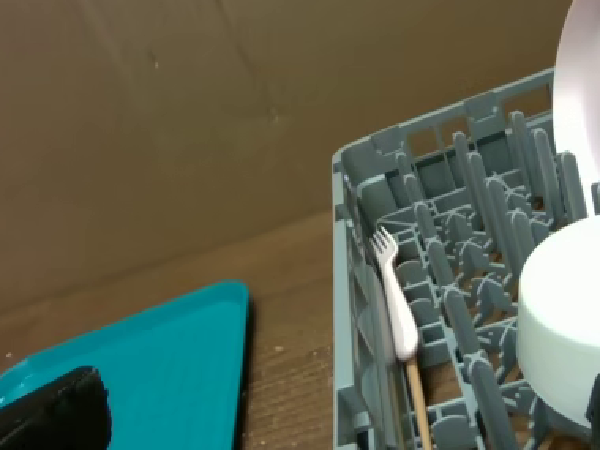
[INFO] depth of the thin wooden stick near <420, 414>: 291 mm
[INFO] pixel <525, 329> / pixel <229, 408> distance: 234 mm
[INFO] distance between the white fork near <392, 297> and the thin wooden stick near <420, 414>: 95 mm
[INFO] sensor-to-white fork near <392, 297> distance: 368 mm
[INFO] distance from pixel <56, 251> to pixel <436, 340>: 590 mm
[INFO] camera distance pixel <225, 340> minus pixel <229, 408>: 98 mm
[INFO] depth to pixel <56, 251>: 749 mm
